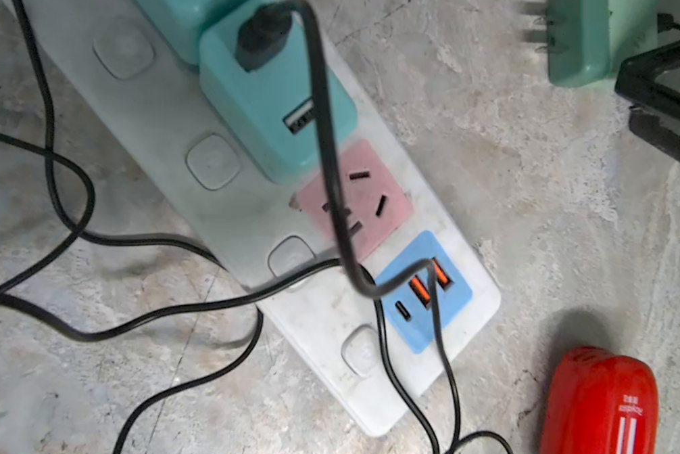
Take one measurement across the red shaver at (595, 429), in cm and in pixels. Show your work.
True size ≈ 5.2 cm
Edges: (543, 423), (656, 437)
Size in pixels = √((656 - 543)² + (437 - 423)²) = 114 px
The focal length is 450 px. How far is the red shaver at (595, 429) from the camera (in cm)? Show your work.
Distance = focal length × true size / size in pixels = 450 × 5.2 / 114 = 20.5 cm
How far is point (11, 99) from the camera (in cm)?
16.0
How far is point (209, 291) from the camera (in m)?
0.182
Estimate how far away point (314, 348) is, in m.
0.166
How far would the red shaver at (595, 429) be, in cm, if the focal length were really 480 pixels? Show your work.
Distance = focal length × true size / size in pixels = 480 × 5.2 / 114 = 21.9 cm
